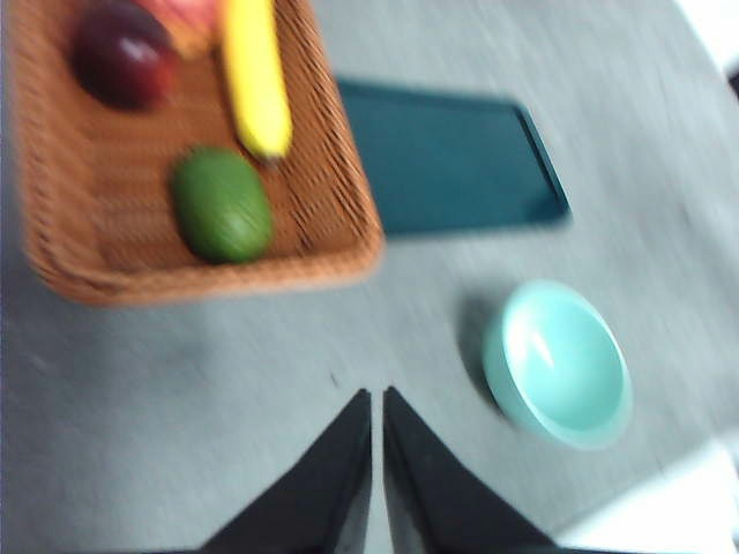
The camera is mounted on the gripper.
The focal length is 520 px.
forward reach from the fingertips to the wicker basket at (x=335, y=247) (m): 0.242
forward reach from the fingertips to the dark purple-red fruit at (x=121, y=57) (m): 0.239
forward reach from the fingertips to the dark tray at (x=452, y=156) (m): 0.416
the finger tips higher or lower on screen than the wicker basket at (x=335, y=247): lower
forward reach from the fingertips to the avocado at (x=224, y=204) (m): 0.194
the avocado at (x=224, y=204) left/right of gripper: left
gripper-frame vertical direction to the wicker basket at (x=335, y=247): down
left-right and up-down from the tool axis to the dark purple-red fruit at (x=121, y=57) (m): left by 0.156, up by 0.085
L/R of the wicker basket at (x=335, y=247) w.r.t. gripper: left
